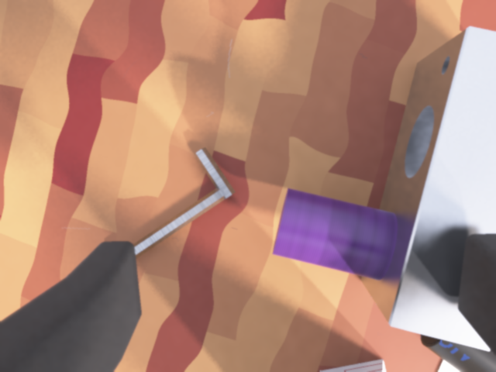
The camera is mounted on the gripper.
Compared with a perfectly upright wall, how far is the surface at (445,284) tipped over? 90 deg
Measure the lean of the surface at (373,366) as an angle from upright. 0 deg
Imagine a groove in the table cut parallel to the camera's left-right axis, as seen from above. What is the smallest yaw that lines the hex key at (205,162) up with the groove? 34 deg
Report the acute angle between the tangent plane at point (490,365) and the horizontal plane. 2 deg
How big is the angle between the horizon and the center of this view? 84 deg
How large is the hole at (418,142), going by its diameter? 2.2 centimetres
